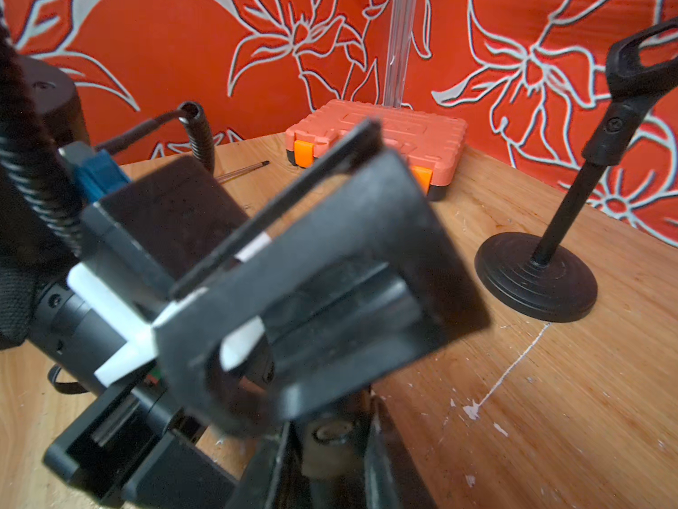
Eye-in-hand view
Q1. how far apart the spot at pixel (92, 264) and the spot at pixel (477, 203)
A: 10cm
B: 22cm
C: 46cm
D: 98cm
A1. C

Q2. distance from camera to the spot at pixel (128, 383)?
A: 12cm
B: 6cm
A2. A

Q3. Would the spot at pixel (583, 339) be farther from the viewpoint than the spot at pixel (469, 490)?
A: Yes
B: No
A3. A

